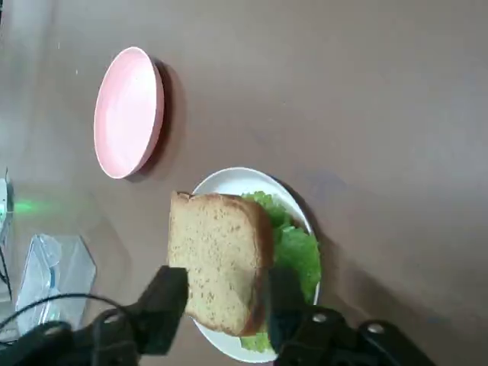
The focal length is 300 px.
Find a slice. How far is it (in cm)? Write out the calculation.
Position in the image: (221, 232)
Opposite edges: (216, 330), (223, 194)
Span in the image = √((223 - 216)² + (330 - 194)²) = 136 px
True span ≈ 10.4 cm
Distance = focal length · true span / span in the image = 300 · 10.4 / 136 = 22.9 cm
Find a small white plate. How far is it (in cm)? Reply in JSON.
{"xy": [231, 181], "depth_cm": 30.7}
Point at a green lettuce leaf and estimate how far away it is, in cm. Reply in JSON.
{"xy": [295, 247], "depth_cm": 22.6}
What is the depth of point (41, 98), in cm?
84.6
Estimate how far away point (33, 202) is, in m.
0.844
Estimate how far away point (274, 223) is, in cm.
24.6
